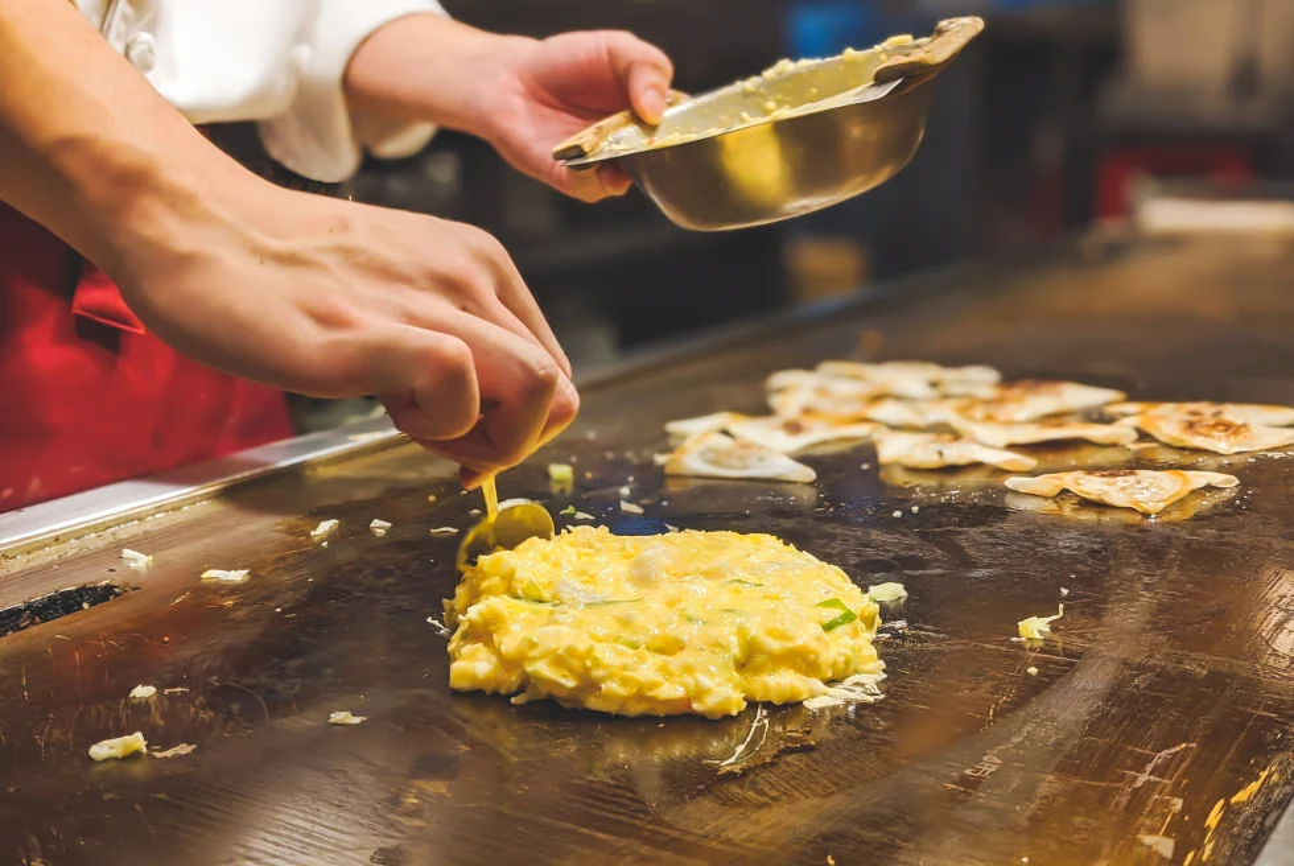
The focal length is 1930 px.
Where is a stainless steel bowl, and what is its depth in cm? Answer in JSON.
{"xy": [779, 133], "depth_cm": 71.6}
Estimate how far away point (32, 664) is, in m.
0.627
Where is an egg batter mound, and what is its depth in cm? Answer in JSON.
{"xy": [659, 622], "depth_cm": 60.8}
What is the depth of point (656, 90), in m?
0.803
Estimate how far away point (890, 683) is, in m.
0.601
